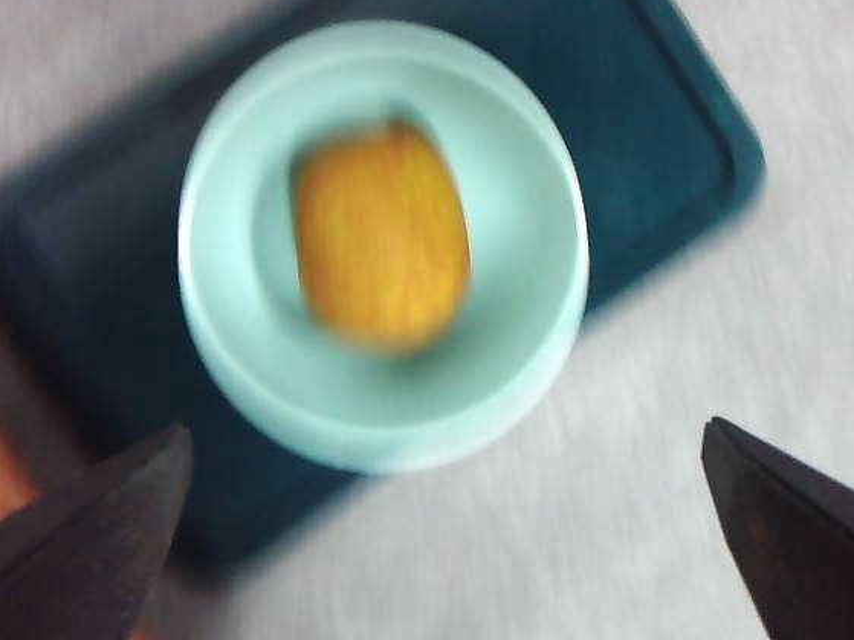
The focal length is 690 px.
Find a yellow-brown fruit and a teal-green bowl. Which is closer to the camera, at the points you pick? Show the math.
Yellow-brown fruit: at (381, 234), depth ≈ 22.3 cm
Teal-green bowl: at (515, 213), depth ≈ 24.9 cm
Compare the depths: 22.3 < 24.9
Closer to the camera: yellow-brown fruit
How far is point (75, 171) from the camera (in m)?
0.26
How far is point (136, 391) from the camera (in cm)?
25.5
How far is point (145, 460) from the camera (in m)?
0.11
